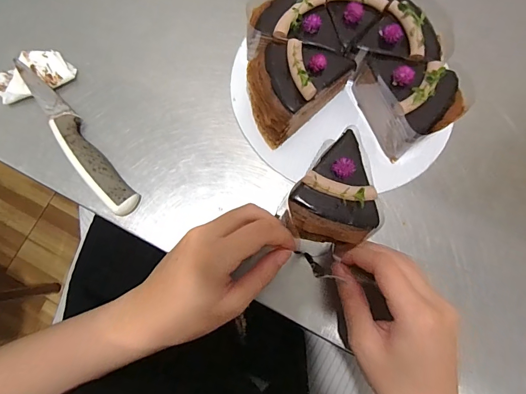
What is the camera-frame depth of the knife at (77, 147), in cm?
34.8
